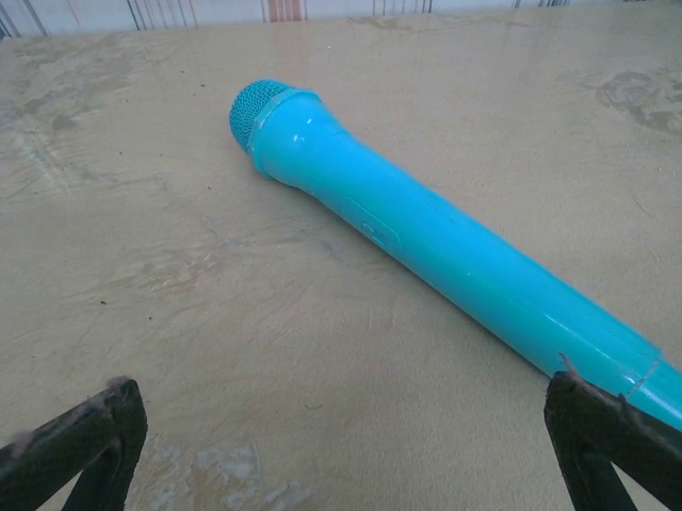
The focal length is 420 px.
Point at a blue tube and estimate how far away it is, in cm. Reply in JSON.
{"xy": [282, 125], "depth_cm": 19.6}
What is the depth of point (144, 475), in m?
0.144
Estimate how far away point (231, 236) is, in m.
0.209
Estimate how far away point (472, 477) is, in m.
0.141
